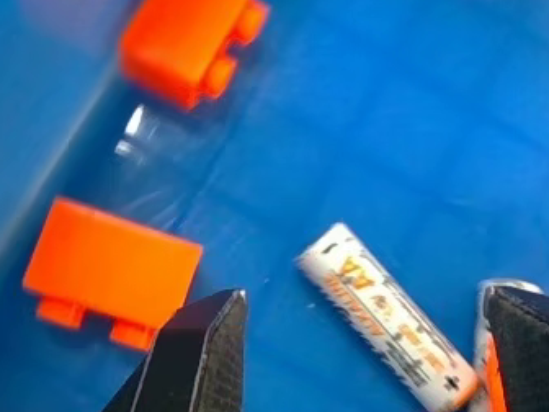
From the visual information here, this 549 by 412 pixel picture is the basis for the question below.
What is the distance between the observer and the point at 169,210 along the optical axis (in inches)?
5.51

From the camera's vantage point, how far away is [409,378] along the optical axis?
0.136m

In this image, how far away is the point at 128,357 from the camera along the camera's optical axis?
129mm

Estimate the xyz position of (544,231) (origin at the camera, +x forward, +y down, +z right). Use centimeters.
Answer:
(16.1, 0.6, 6.8)

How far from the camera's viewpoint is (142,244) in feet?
0.410

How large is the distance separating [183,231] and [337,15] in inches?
2.65

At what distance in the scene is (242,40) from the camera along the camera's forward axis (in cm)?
15.0

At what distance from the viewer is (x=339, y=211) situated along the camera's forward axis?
0.149 metres

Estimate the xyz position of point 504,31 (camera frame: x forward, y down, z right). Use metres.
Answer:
(0.175, -0.046, 0.060)

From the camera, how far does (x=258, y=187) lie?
14.6cm

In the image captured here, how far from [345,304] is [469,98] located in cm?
6.7

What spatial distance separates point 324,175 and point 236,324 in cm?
6.0

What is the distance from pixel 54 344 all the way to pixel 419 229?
0.280 ft

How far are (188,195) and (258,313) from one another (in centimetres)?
3.0

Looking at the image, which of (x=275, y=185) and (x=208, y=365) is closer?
(x=208, y=365)

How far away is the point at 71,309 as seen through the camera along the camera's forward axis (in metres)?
0.121

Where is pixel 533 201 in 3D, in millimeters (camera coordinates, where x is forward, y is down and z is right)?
(163, -1, 65)

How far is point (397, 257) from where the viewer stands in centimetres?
15.0

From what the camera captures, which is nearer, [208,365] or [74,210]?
[208,365]

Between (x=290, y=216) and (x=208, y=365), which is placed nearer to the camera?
(x=208, y=365)
